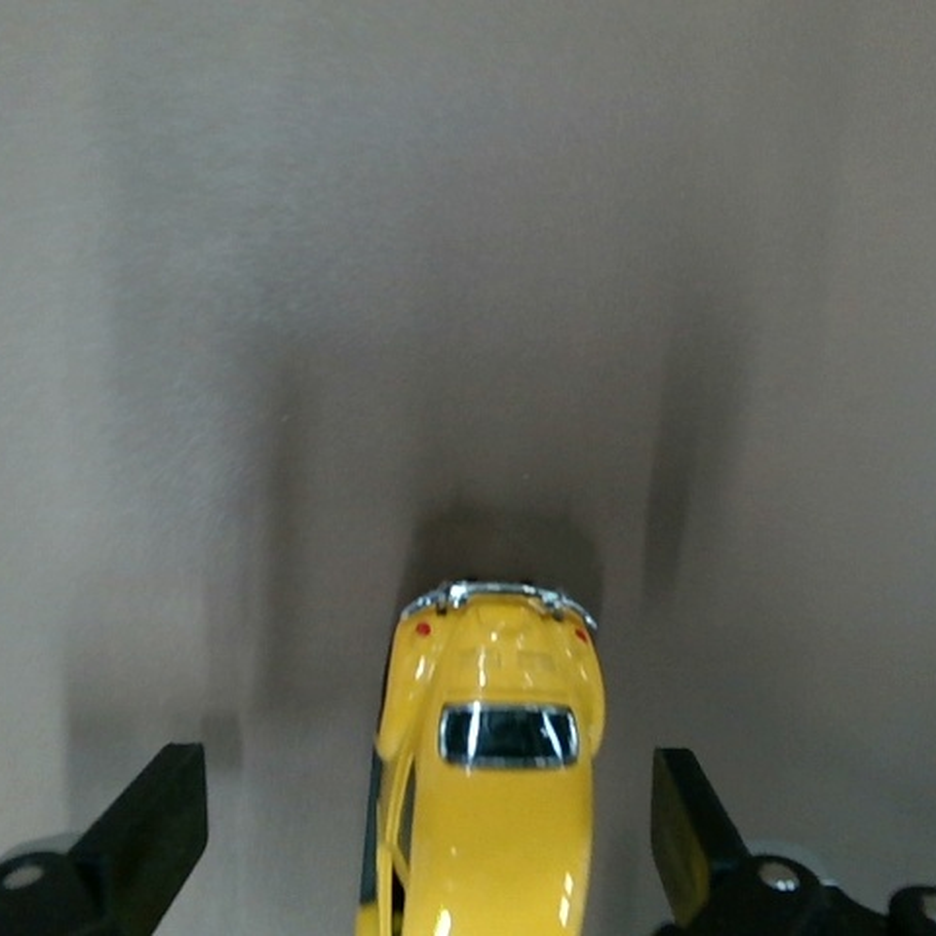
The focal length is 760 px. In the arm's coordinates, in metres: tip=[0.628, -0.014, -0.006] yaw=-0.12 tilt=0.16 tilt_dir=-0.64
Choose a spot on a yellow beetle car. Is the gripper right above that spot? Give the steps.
Yellow beetle car: pixel (494, 780)
Where the gripper would land: (432, 762)
Offset right in the image: about 0.008 m
Offset up in the image: about 0.018 m (measured in the arm's xy plane; from this camera angle, the point appears below the landing spot)
Image right, in the arm's axes = (cos(yaw), sin(yaw)) = (cos(-0.12), sin(-0.12)) = (0.993, -0.120)
Image up, in the arm's axes = (-sin(yaw), cos(yaw)) = (0.120, 0.993)
Move = offset right * image right + offset up * image up = 0.008 * (0.993, -0.120) + 0.018 * (0.120, 0.993) = (0.010, 0.017) m
Target = tip + move = (0.628, -0.014) + (0.010, 0.017) = (0.638, 0.003) m
Distance to move = sqrt(0.010^2 + 0.017^2) = 0.01972 m
Lined up (within 0.02 m)? 0.01972 < 0.02, so yes
